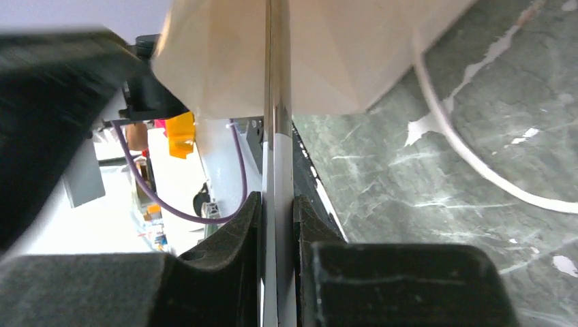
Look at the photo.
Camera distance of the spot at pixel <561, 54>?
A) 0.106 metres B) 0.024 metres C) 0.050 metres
A)
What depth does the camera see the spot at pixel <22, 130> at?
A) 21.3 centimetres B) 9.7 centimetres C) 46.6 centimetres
B)
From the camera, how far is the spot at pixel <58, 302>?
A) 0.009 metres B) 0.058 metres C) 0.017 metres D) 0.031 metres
D)
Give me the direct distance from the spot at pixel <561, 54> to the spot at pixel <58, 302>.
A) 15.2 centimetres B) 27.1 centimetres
A)
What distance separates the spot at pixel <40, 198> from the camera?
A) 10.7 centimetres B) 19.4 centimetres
A)
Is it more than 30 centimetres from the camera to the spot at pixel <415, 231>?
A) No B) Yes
A)
